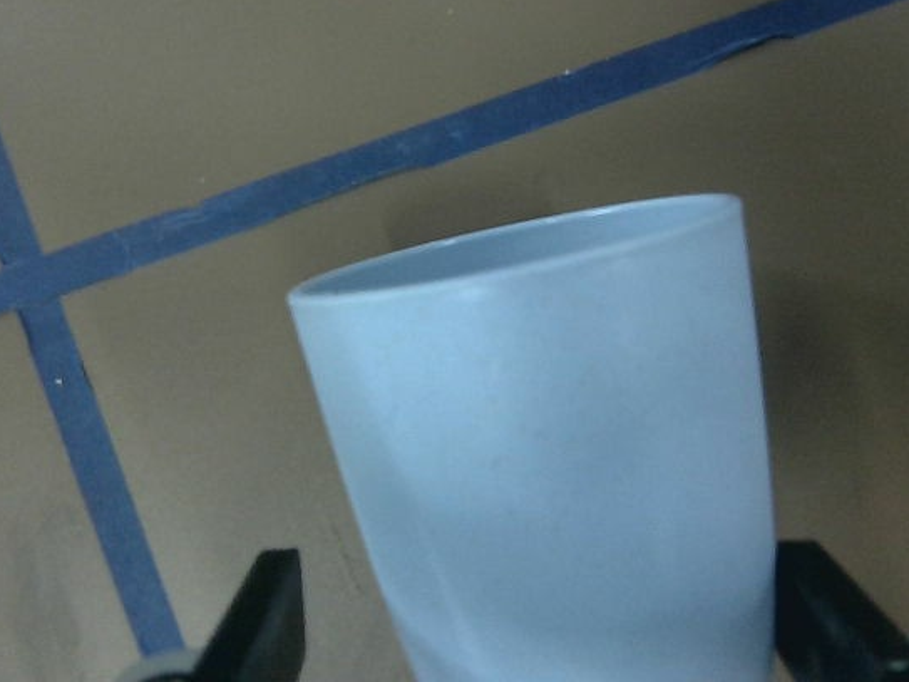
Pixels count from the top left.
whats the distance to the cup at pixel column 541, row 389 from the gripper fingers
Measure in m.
0.065
